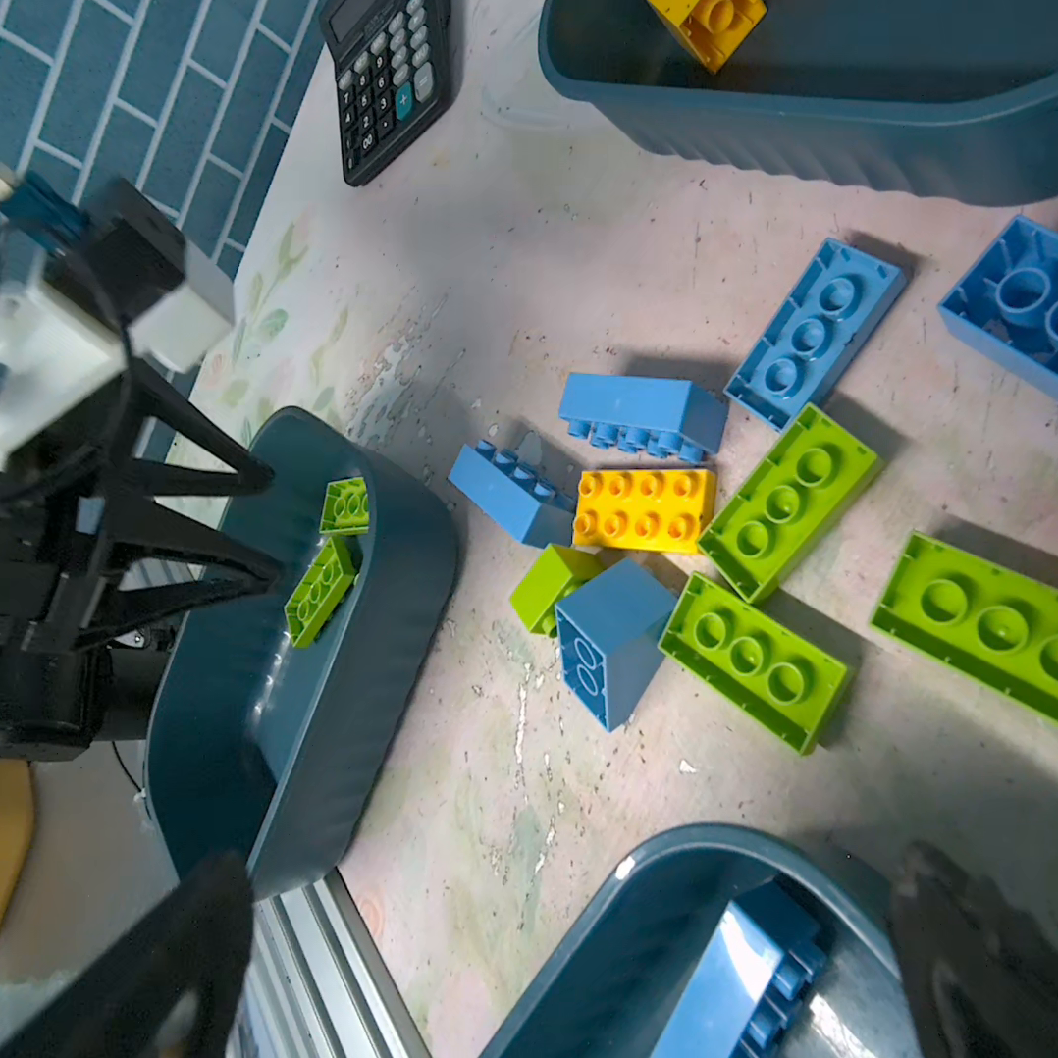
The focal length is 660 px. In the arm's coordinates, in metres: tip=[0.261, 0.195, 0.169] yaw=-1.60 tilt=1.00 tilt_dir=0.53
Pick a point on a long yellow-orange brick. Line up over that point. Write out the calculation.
Long yellow-orange brick: pixel (643, 509)
Going straight down, the gripper lands at: (870, 806)
Offset right in the picture ≈ -0.072 m
Offset up in the picture ≈ 0.105 m
Picture right, in the arm's axes = (cos(yaw), sin(yaw)) = (cos(-1.60), sin(-1.60)) = (-0.029, -1.000)
Picture up, in the arm's axes = (-sin(yaw), cos(yaw)) = (1.000, -0.029)
Move = offset right × picture right + offset up × picture up = -0.072 × (-0.029, -1.000) + 0.105 × (1.000, -0.029) = (0.107, 0.069) m
Goal = tip + move = (0.261, 0.195) + (0.107, 0.069) = (0.368, 0.264) m
Length of the move = √(0.107² + 0.069²) = 0.127 m
Lined up before moving (within 0.02 m)? 0.127 ≥ 0.02, so no
